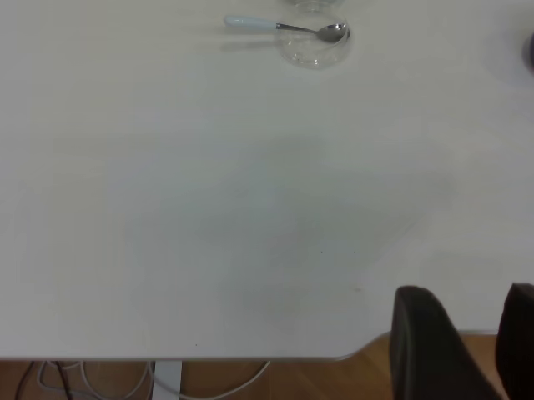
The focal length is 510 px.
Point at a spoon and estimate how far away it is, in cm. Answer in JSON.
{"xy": [332, 33], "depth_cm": 61.4}
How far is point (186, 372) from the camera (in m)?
1.36
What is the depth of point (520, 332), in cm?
11.8
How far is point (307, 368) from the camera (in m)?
1.37
